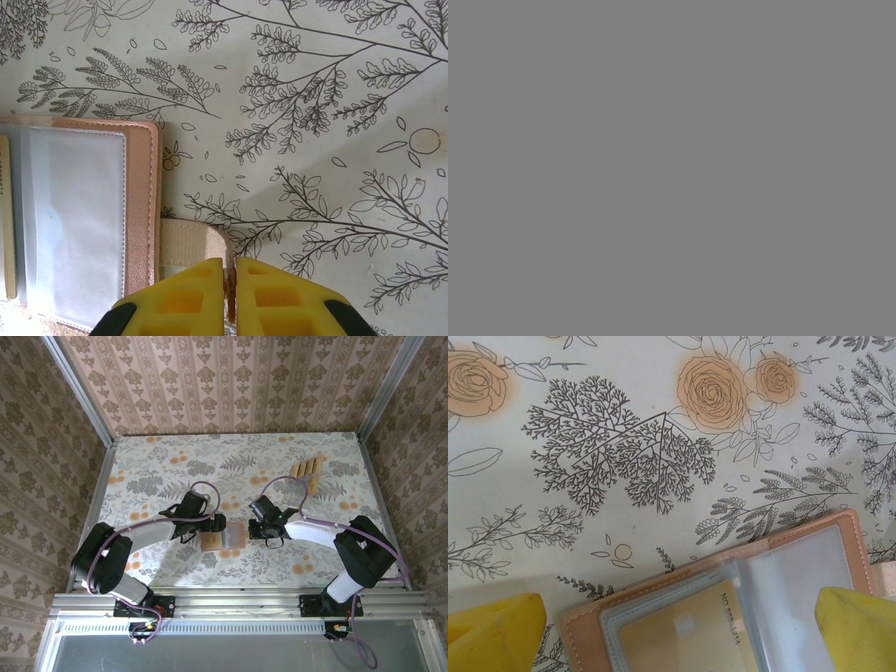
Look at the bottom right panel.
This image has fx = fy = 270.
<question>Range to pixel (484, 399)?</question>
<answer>~10.6 cm</answer>
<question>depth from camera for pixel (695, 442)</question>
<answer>~13.4 cm</answer>
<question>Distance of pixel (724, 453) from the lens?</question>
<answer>~13.9 cm</answer>
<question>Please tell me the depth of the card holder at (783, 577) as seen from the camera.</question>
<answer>~13.5 cm</answer>
